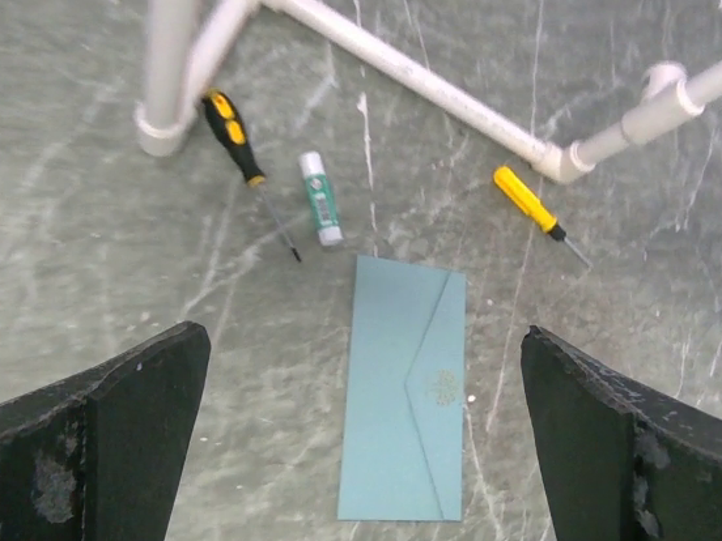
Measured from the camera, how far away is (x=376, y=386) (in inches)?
18.95

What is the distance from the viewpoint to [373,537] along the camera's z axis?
17.82 inches

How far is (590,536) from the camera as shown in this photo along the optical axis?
0.318 ft

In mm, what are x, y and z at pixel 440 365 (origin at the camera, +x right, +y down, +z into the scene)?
(72, 85, 507)

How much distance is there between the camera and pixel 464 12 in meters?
0.631

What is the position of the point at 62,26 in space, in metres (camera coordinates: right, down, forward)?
(-0.243, -0.199, 0.466)

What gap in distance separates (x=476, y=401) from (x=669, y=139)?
0.452m

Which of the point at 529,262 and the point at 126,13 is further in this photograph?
the point at 529,262

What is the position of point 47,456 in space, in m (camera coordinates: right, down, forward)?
(-0.044, 0.026, 0.081)

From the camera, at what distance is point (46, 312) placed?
41.2cm

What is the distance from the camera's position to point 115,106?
0.465 meters

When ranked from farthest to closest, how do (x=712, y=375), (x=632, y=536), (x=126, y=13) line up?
(x=712, y=375)
(x=126, y=13)
(x=632, y=536)

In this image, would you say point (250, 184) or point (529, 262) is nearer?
point (250, 184)

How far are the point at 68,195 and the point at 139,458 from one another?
384 mm

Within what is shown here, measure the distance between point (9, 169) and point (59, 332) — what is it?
12.8 centimetres

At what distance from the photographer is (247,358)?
17.83 inches

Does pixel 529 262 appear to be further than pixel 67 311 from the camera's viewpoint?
Yes

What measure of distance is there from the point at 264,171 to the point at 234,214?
0.049 meters

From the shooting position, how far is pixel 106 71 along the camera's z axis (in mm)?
470

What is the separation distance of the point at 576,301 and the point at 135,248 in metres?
0.428

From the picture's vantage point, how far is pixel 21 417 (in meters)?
0.087

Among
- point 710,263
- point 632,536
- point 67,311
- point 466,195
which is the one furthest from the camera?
point 710,263

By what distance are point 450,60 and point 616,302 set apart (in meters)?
0.319
